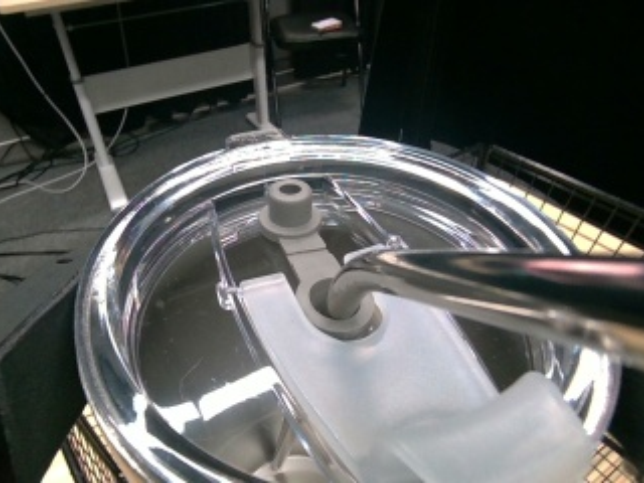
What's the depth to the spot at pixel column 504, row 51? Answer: 1.16 m from the camera.
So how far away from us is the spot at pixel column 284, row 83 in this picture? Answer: I'd estimate 2.32 m.
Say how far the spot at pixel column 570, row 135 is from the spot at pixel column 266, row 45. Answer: Somewhere around 1.26 m.
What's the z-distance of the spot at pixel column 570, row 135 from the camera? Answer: Somewhere near 1.06 m.
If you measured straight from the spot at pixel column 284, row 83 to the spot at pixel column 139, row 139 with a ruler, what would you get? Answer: About 0.82 m apart.
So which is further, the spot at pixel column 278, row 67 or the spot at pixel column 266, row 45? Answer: Looks like the spot at pixel column 278, row 67.
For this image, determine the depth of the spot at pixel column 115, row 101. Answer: 1.70 m or so.
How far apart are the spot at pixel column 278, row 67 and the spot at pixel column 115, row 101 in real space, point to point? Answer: Straight line: 0.88 m.
